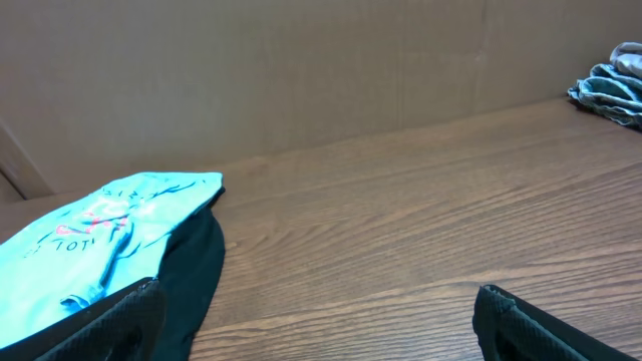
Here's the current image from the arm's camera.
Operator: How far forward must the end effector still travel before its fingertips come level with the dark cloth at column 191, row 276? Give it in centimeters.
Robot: About 19.8 cm.
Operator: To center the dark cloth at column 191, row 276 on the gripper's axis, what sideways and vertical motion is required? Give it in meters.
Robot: Left by 0.141 m, down by 0.174 m.
